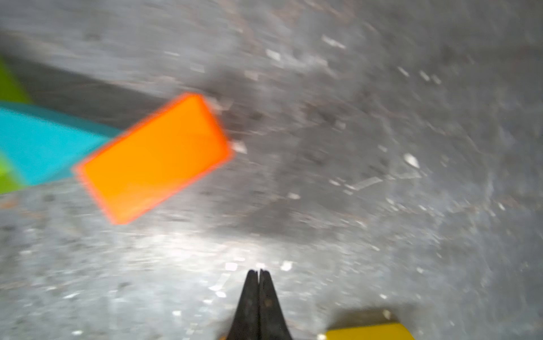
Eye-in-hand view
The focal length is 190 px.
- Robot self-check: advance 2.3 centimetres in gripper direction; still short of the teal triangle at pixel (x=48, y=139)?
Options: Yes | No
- No
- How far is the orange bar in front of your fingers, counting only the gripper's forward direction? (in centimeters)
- 1.3 centimetres
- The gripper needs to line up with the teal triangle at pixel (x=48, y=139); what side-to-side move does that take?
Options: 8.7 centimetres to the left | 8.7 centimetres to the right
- 8.7 centimetres to the left
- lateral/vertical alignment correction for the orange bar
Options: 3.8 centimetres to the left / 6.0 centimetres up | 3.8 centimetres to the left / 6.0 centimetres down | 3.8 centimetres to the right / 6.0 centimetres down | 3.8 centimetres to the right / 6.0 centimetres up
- 3.8 centimetres to the left / 6.0 centimetres up
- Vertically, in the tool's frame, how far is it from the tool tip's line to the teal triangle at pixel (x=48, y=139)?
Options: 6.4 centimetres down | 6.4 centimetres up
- 6.4 centimetres up
